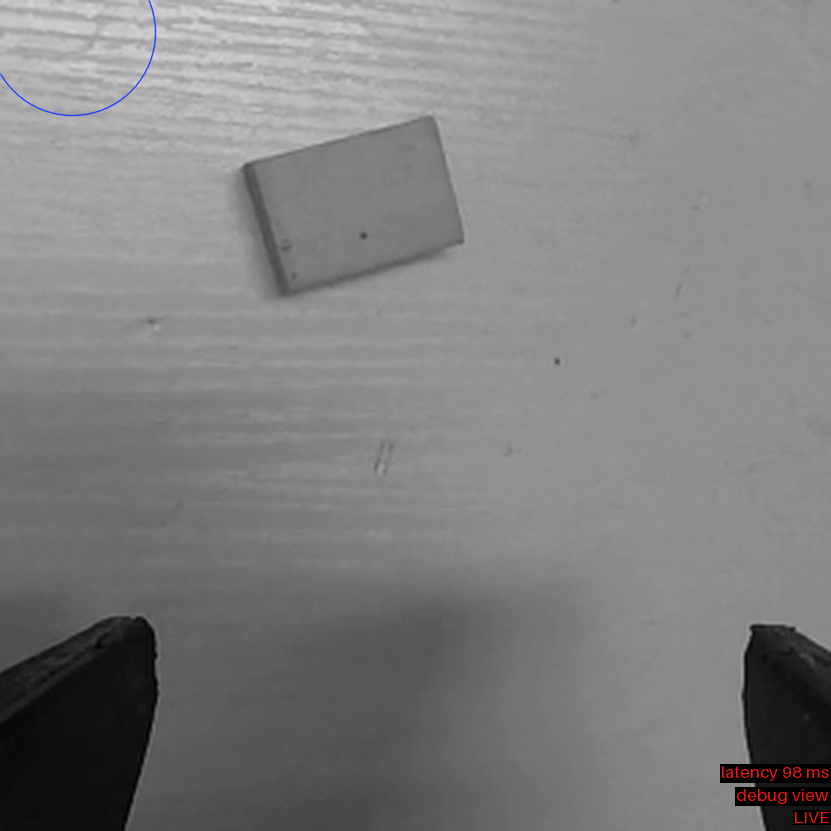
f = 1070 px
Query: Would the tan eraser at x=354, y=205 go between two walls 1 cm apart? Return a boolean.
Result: False
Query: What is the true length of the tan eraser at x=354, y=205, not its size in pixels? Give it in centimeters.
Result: Somewhere around 3.4 cm.
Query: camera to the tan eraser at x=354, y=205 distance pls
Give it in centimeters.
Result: I'd estimate 18.1 cm.
